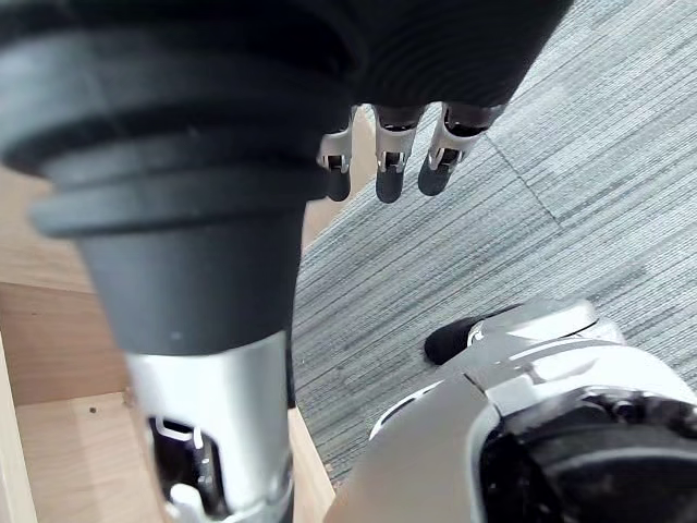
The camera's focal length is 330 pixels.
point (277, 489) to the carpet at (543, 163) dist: 26.8 in
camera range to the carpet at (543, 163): 22.8 in
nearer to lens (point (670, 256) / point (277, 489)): point (277, 489)
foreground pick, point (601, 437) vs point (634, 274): point (601, 437)
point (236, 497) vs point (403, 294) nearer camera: point (236, 497)
